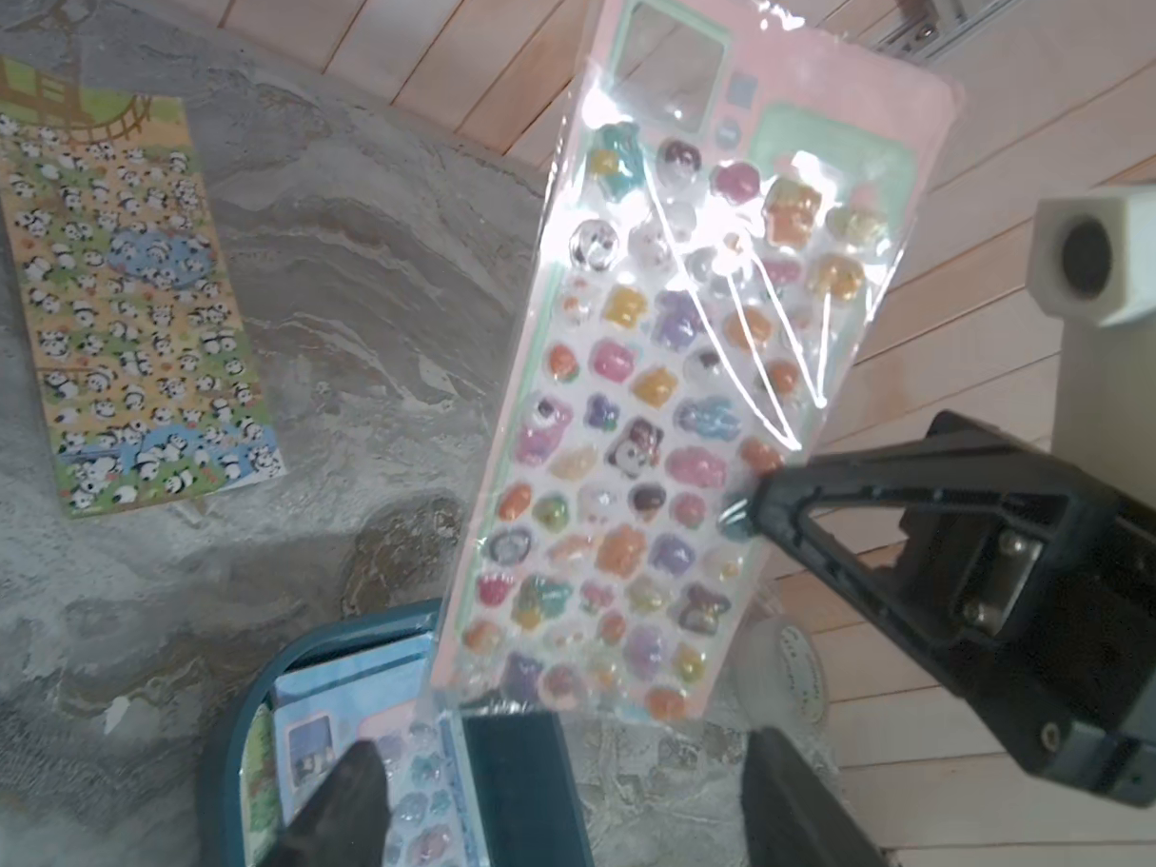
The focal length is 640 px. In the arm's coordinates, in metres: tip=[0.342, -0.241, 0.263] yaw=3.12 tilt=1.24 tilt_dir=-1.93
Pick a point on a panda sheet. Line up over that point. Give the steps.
Panda sheet: pixel (142, 355)
Where the gripper would land: (102, 845)
Gap right in the image ≈ -0.056 m (measured in the arm's xy plane; from this camera angle, the point appears right of the landing spot)
Gap up in the image ≈ 0.186 m
Image right, in the arm's axes = (cos(yaw), sin(yaw)) = (cos(3.12), sin(3.12)) = (-1.000, 0.022)
Image up, in the arm's axes = (-sin(yaw), cos(yaw)) = (-0.022, -1.000)
Move = gap right × image right + gap up × image up = -0.056 × (-1.000, 0.022) + 0.186 × (-0.022, -1.000) = (0.052, -0.187) m
New position = tip + move = (0.342, -0.241) + (0.052, -0.187) = (0.394, -0.428) m
Distance to move = √(0.052² + (-0.187)²) = 0.194 m
Already lined up (within 0.02 m)? 0.194 ≥ 0.02, so no
